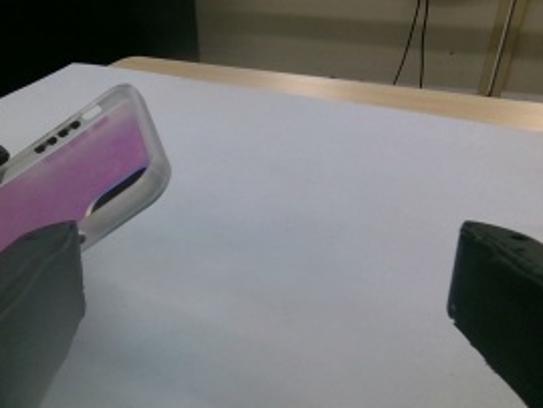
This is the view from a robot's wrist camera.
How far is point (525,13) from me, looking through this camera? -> 127.1 cm.
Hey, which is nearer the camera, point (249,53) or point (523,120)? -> Point (523,120).
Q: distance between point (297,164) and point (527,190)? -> 15.0 cm.
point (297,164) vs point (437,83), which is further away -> Point (437,83).
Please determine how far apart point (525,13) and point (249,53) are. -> 85.0 cm.
